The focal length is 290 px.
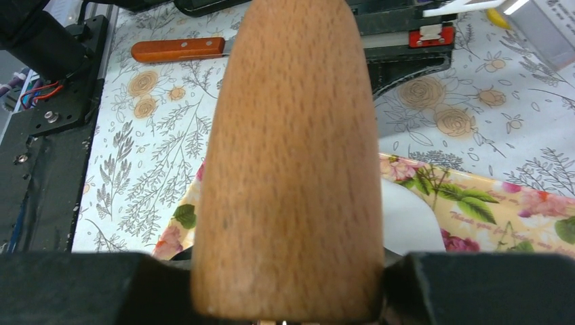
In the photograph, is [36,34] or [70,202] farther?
[36,34]

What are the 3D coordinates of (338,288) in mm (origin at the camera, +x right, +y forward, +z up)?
(8, 47, -20)

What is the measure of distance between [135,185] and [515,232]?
308mm

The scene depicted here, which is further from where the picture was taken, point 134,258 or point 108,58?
point 108,58

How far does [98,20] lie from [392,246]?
1.582 feet

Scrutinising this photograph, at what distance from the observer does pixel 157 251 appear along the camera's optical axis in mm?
223

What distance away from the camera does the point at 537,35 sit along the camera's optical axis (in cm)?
12.9

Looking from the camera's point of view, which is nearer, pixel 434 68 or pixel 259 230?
pixel 259 230

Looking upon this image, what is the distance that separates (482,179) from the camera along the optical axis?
0.20 metres

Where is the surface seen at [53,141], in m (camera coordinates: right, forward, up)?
(-0.268, 0.329, 0.028)

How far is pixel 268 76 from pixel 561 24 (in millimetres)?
145

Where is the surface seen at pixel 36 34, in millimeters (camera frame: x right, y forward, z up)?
(-274, 313, 142)

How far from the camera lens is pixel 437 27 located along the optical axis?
139 millimetres

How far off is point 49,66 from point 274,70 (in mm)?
408

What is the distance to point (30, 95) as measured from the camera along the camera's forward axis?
0.37m

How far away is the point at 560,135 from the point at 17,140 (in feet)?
1.75

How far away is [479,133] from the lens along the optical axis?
0.23 meters

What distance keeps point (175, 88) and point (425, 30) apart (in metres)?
0.27

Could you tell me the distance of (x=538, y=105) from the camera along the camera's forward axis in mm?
229

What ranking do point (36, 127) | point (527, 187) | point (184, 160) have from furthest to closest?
point (36, 127)
point (184, 160)
point (527, 187)

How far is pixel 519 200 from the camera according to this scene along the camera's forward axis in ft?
0.63

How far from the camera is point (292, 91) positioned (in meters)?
0.06

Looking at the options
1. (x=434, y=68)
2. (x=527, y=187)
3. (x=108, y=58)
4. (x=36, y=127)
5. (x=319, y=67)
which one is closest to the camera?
(x=319, y=67)
